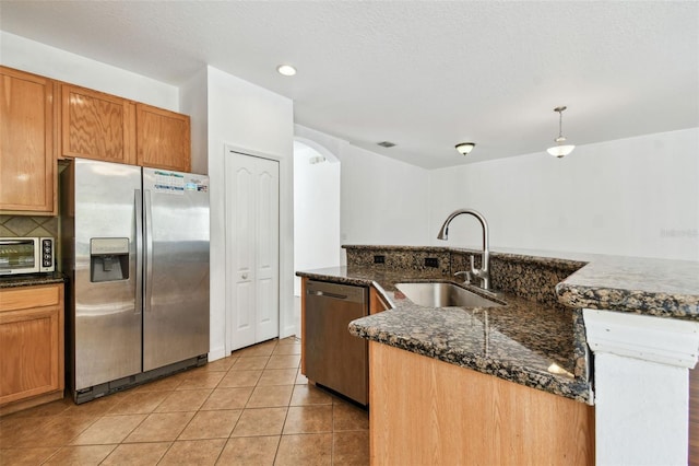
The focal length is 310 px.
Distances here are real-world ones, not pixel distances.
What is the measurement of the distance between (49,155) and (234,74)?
5.18 feet

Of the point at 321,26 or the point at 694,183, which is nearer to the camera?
the point at 321,26

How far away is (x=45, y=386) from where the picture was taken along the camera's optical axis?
6.78 ft

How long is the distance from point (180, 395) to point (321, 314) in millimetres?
1170

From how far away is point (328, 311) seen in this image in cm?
210

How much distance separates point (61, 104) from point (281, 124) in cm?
177

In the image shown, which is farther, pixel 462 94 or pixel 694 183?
pixel 694 183

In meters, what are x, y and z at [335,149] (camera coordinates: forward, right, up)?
(4.93, -0.21, 1.31)

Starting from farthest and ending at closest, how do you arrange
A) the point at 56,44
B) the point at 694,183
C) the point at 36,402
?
1. the point at 694,183
2. the point at 56,44
3. the point at 36,402

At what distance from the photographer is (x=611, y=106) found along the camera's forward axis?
362cm

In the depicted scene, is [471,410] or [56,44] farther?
[56,44]

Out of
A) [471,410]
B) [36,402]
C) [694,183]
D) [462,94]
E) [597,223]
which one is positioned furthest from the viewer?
[597,223]

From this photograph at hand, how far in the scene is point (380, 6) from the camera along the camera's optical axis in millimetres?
2016

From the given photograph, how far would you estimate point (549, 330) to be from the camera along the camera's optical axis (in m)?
0.97

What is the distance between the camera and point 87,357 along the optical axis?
2111 mm

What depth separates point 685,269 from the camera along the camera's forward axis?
0.87 meters

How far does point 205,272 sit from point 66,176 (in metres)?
1.18

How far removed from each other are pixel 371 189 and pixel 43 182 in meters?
4.34

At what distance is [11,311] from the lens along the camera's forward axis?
6.40 feet

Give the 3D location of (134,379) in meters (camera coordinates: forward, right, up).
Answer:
(2.33, -1.59, -1.08)

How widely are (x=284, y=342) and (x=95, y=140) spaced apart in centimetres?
243

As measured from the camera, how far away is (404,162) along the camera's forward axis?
6.52 meters

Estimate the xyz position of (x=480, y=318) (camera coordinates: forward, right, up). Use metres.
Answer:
(1.10, 0.46, -0.30)
